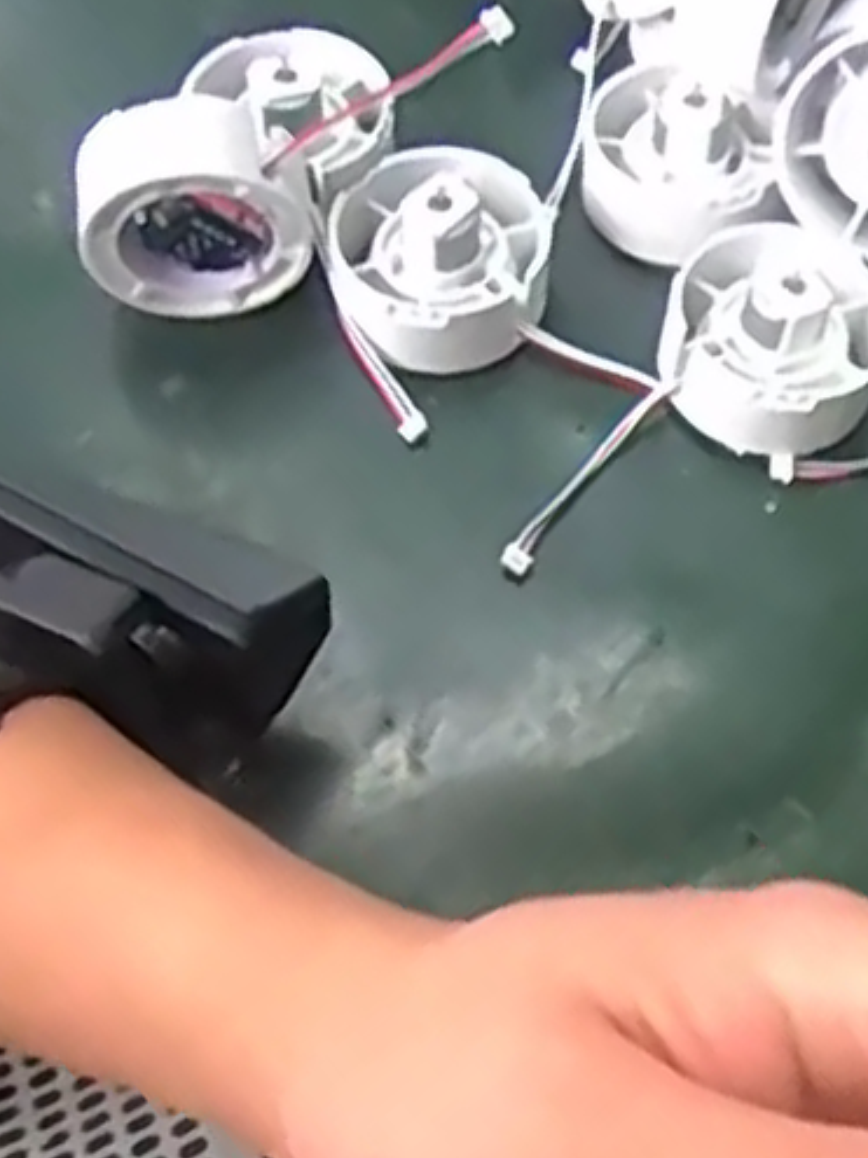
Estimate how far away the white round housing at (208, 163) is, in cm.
36.9
